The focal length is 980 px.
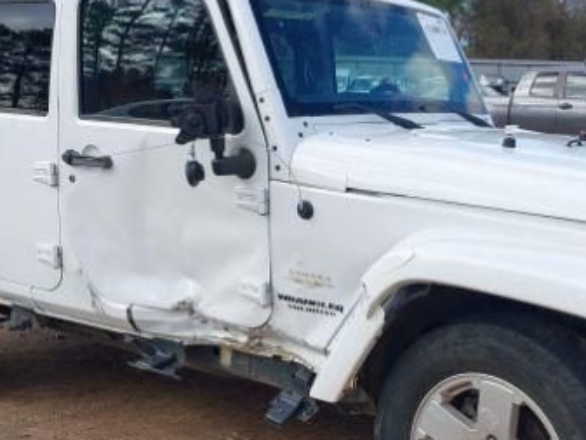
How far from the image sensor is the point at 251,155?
371 cm

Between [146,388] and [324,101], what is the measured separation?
2.26 metres

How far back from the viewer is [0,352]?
616cm

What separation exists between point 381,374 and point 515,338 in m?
0.76

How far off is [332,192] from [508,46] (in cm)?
5843

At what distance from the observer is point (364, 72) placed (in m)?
4.21

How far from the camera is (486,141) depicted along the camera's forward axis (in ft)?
12.4

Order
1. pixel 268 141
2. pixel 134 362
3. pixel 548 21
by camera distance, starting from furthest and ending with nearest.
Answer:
pixel 548 21
pixel 134 362
pixel 268 141

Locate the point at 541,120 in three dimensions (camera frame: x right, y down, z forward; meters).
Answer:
(3.82, -1.52, 15.02)

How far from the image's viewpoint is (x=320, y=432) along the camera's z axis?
4.75 metres

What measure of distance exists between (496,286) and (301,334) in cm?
97

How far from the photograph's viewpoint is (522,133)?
428cm

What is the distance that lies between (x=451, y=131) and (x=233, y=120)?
3.24 feet

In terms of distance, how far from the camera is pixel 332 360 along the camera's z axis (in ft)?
11.3

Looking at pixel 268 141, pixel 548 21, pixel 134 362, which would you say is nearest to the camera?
pixel 268 141

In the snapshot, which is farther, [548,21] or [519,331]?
[548,21]

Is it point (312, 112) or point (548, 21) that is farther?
point (548, 21)

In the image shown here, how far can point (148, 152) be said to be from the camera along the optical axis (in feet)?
13.3

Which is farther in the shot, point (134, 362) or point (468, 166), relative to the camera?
point (134, 362)

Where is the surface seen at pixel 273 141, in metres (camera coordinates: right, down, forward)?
(-0.07, -0.29, 3.68)

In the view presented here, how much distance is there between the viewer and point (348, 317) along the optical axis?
11.3 feet

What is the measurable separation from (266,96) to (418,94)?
99 cm

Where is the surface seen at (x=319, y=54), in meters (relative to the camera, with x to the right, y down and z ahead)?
(0.11, -0.67, 4.03)
